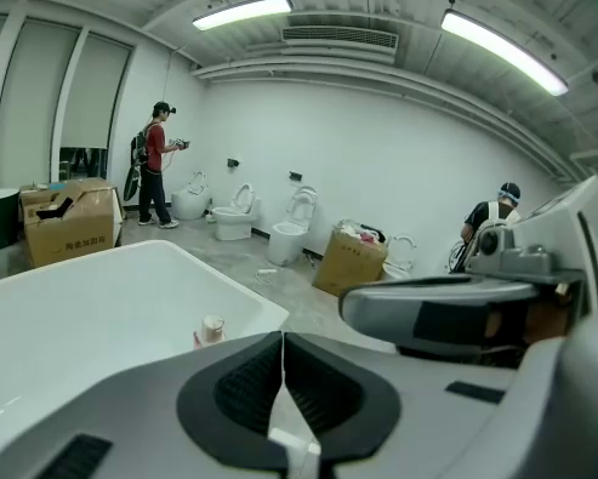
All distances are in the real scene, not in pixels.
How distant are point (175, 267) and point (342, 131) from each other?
2585 millimetres

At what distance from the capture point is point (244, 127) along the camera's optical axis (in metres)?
2.748

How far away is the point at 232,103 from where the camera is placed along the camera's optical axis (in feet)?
8.898

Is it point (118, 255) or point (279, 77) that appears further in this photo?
point (279, 77)

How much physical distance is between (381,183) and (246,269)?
2.048 metres

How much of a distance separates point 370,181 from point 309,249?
131.6 centimetres

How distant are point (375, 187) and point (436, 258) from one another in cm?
132.0

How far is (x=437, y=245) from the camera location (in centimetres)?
226.3

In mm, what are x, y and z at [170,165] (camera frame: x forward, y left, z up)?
(2816, 2362, 1408)

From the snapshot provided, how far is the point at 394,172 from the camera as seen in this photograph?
226.5cm

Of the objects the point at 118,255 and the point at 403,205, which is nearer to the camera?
the point at 118,255

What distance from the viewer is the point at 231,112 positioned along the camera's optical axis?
2.756 meters

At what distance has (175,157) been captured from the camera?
2.843 m

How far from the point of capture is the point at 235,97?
2.673 m

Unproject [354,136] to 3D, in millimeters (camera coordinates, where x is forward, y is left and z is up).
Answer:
(2317, -784, 1414)

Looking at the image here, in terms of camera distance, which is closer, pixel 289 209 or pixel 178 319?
pixel 178 319

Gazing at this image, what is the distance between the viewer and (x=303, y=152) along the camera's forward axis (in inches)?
100.96
